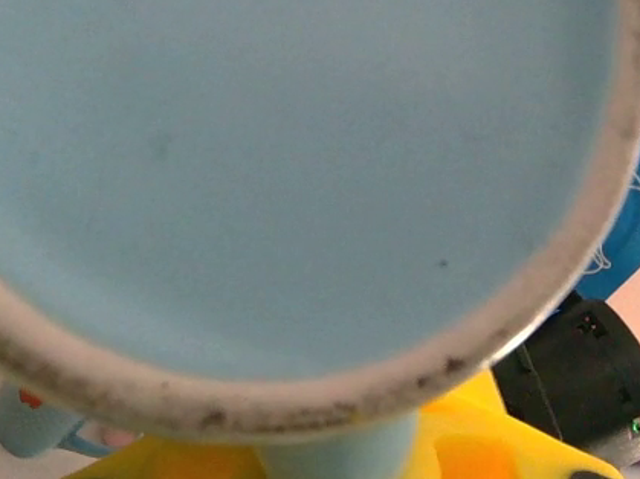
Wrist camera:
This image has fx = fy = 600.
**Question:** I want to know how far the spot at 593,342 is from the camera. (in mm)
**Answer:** That's 243 millimeters.

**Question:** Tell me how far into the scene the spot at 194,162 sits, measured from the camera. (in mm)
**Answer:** Estimated at 50 millimeters.

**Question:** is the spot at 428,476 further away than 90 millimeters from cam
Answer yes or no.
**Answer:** No.

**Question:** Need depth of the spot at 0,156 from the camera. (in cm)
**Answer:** Roughly 5.0 centimeters from the viewpoint.

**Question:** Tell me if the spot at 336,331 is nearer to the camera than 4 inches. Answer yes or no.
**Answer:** Yes.

